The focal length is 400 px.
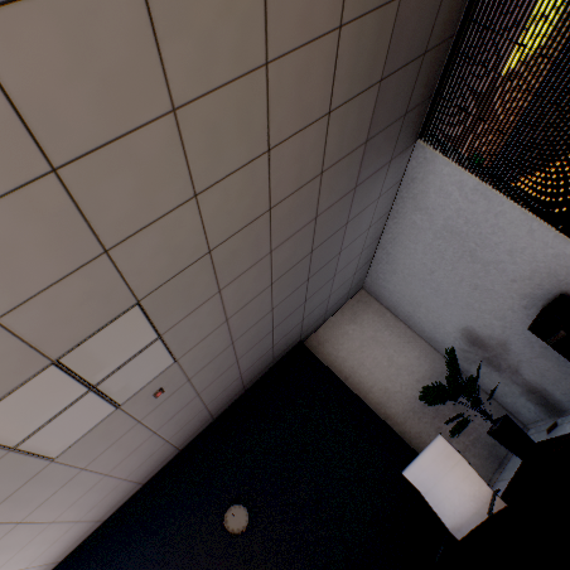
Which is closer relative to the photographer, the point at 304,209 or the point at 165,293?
the point at 165,293

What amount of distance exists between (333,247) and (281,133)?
1.98 meters

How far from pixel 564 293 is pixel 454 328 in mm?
1699

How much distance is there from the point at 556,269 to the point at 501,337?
1.34m

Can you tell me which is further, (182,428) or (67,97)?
(182,428)

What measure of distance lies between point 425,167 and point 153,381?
3148 millimetres

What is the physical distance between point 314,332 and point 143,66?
15.8 feet

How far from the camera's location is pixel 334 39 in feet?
6.66

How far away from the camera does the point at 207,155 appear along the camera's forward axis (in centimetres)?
195

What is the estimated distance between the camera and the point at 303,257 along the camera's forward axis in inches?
145

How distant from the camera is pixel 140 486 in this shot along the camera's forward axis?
15.4ft

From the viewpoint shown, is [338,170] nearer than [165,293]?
No

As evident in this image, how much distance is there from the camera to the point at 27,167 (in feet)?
4.59

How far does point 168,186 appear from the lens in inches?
74.9

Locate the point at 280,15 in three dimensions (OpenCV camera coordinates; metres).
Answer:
(-0.01, -1.14, 1.70)

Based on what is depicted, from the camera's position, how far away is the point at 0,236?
150cm

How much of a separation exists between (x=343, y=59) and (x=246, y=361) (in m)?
3.18

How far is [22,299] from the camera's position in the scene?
1757 millimetres

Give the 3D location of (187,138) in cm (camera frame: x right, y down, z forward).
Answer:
(-42, -64, 179)

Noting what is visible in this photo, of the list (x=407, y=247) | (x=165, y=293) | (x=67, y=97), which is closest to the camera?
(x=67, y=97)

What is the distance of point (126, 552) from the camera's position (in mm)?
4452

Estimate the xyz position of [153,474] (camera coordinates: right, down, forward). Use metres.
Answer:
(-1.49, 2.16, 4.76)

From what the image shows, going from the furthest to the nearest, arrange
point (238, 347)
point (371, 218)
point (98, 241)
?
point (371, 218)
point (238, 347)
point (98, 241)
